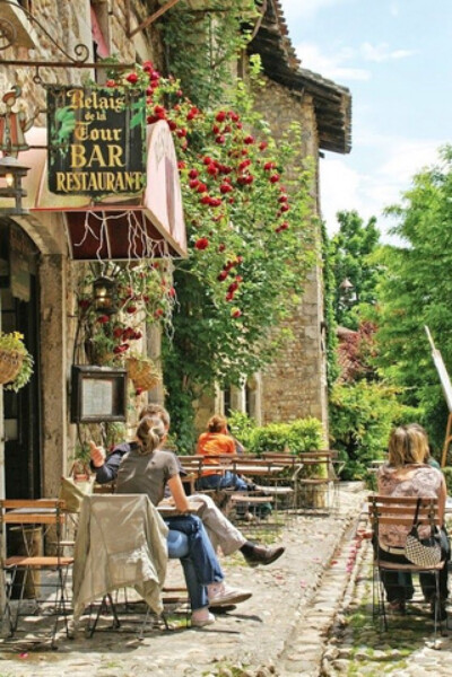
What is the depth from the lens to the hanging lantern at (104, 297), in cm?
1074.2
